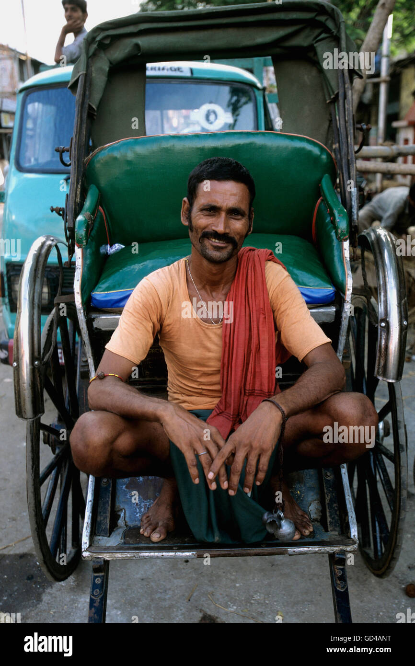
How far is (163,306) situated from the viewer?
2.07 metres

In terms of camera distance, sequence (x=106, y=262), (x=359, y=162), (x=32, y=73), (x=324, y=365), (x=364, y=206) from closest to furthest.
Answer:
(x=324, y=365) < (x=106, y=262) < (x=359, y=162) < (x=364, y=206) < (x=32, y=73)

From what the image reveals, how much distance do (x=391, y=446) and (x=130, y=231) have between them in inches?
85.9

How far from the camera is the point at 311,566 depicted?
2535 mm

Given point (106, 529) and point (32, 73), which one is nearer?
point (106, 529)

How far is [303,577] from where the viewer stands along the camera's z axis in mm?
2465

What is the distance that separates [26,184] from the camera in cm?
391

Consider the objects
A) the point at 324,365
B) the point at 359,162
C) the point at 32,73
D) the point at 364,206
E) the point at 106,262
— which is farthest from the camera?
the point at 32,73

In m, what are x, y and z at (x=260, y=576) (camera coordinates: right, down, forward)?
(0.25, 1.13, 2.48)

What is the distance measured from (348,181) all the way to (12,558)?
2421 millimetres

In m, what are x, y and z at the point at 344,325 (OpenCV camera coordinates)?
(0.57, -0.03, 2.24)

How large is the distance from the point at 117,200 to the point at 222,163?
951mm

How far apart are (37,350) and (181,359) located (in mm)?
548

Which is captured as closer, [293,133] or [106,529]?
[106,529]

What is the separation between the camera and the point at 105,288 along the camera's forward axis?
235 centimetres

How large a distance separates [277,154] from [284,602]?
2121 mm

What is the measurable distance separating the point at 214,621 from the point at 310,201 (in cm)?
205

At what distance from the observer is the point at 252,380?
2008mm

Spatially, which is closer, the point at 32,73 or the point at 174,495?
the point at 174,495

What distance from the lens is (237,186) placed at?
6.65 ft

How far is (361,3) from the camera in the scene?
30.4ft

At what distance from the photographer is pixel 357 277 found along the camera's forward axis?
6.20 metres

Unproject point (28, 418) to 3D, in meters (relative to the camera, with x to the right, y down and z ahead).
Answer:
(-0.66, 0.31, 1.98)
